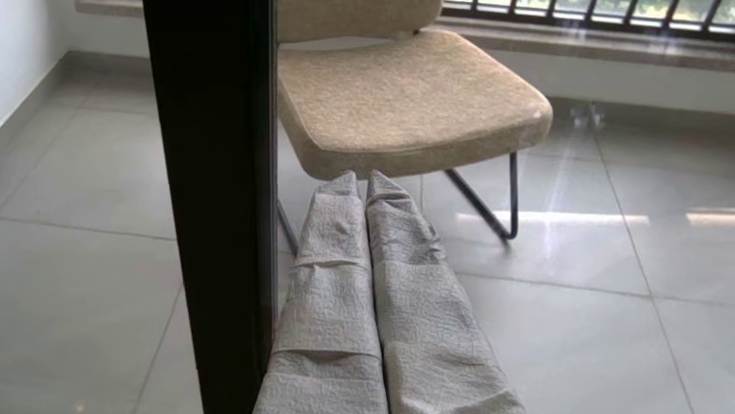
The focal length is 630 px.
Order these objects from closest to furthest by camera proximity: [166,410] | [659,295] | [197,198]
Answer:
1. [197,198]
2. [166,410]
3. [659,295]

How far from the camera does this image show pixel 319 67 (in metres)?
1.64

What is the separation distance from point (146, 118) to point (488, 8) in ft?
3.93

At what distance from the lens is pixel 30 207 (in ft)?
5.53

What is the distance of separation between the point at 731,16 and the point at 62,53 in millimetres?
2278

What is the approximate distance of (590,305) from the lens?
1.61 metres

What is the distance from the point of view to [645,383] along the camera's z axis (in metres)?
1.44

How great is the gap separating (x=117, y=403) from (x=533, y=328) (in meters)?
0.97

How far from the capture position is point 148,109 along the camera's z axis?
2.08 metres

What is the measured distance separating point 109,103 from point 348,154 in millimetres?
1134

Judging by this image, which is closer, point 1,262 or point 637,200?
point 1,262

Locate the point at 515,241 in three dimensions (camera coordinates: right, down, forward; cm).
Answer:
(40.8, 10.0, 176.1)

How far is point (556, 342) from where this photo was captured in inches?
59.56

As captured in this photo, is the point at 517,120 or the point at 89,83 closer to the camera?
the point at 517,120

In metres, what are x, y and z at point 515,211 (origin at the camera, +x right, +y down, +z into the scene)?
(0.387, 0.017, 1.677)

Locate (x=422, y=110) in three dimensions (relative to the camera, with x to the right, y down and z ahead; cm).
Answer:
(13.3, -22.2, 150.7)

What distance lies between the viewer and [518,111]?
1512 mm

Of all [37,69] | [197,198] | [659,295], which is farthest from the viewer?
[37,69]

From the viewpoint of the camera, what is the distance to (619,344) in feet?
5.00

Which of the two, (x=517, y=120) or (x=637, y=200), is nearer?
(x=517, y=120)

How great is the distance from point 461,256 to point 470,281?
0.09 m

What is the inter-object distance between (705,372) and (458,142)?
76.9cm

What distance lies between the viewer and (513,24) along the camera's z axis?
214.8 cm
